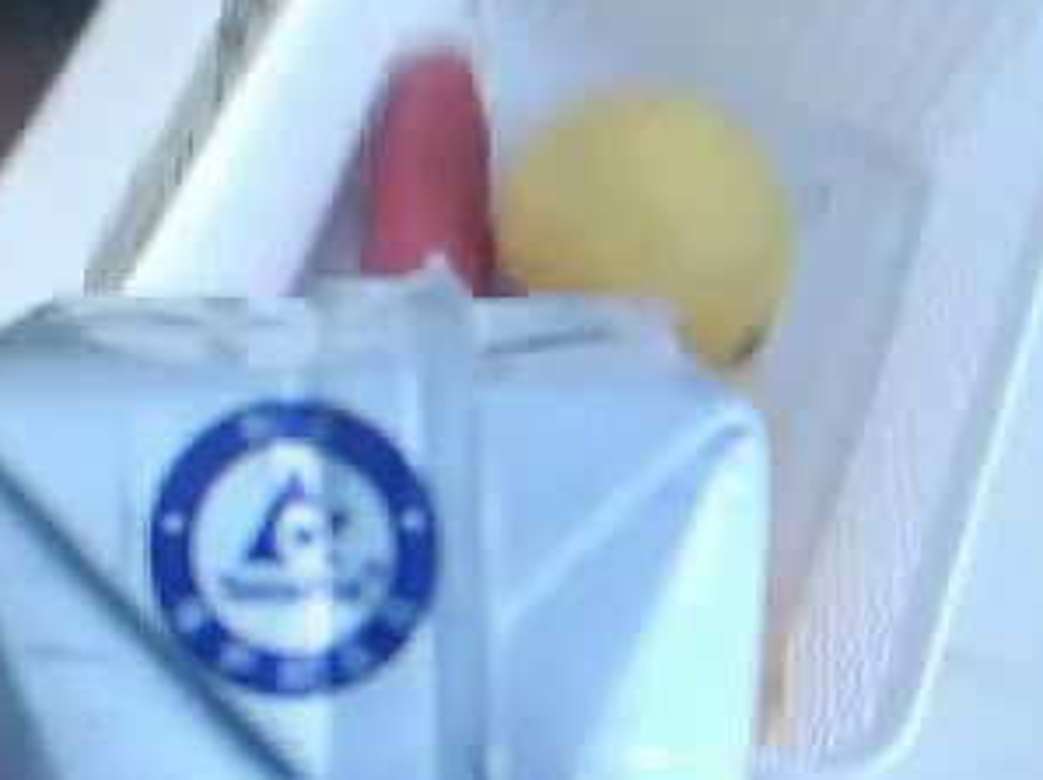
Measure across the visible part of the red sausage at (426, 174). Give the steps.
Real span ≈ 2.6 cm
Opposite edges: (372, 174), (488, 174)
Apparent span = 488 − 372 = 116 px
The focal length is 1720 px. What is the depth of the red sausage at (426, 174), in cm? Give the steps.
Distance from the camera = focal length × real span ÷ apparent span = 1720 × 2.6 ÷ 116 = 38.6 cm
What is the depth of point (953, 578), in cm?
28.0
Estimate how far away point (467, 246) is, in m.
0.38
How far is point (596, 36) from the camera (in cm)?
43.4
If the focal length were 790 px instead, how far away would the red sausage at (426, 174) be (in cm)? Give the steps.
Distance from the camera = focal length × real span ÷ apparent span = 790 × 2.6 ÷ 116 = 17.7 cm
